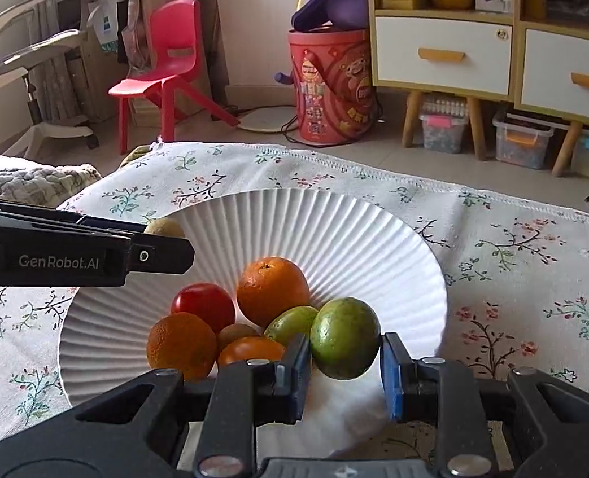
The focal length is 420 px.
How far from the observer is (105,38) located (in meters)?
1.671

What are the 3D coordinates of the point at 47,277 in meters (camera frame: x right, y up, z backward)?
(-0.078, -0.011, -0.115)

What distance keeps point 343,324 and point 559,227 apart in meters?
0.259

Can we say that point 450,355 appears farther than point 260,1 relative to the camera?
No

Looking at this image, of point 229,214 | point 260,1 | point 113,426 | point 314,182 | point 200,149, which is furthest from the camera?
point 260,1

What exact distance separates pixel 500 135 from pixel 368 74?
42.9 cm

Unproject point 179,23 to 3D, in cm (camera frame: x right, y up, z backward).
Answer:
(-41.8, 74.4, -129.5)

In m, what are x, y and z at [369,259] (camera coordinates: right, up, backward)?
(0.044, -0.012, -0.244)

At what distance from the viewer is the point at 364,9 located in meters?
1.022

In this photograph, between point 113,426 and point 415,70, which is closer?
point 113,426

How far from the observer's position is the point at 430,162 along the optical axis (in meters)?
1.109

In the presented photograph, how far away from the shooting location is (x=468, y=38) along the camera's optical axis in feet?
2.904

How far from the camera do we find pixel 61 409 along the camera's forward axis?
20.7cm

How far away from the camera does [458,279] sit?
0.258 metres

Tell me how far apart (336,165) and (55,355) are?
0.953 feet

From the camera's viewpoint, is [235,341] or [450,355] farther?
[450,355]

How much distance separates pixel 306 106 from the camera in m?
1.242

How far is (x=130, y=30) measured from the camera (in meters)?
1.384

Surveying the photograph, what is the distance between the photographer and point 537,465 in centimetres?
4.8

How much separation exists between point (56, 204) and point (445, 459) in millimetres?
500

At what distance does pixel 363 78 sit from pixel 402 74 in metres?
0.164

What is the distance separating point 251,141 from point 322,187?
41.18 inches

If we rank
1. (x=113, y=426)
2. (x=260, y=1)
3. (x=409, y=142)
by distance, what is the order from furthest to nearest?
(x=260, y=1), (x=409, y=142), (x=113, y=426)
